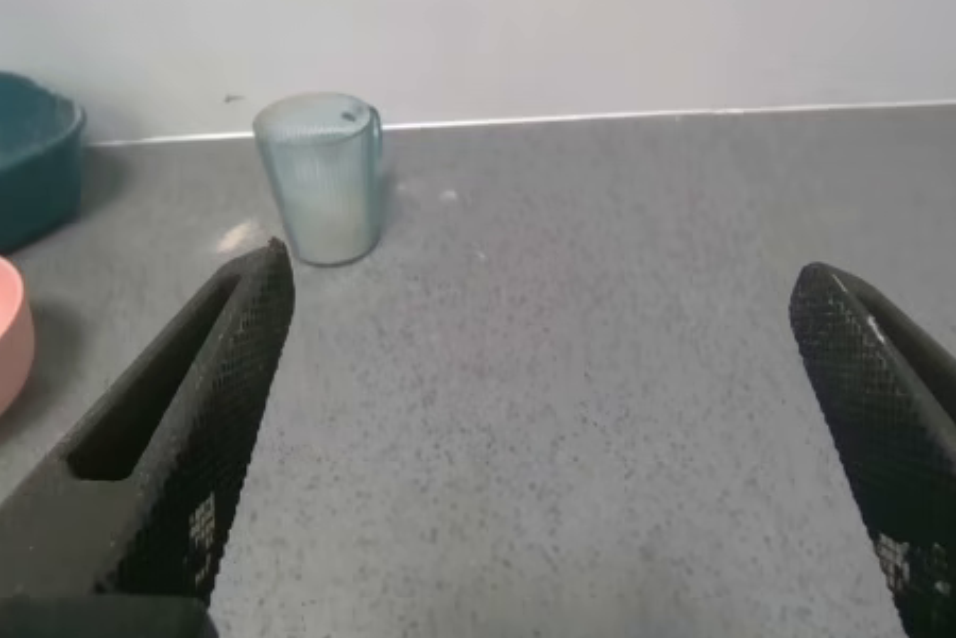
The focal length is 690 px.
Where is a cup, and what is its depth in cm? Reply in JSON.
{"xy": [311, 118], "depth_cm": 52.1}
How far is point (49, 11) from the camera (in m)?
0.601
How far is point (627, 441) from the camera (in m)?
0.411
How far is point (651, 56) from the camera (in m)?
0.688
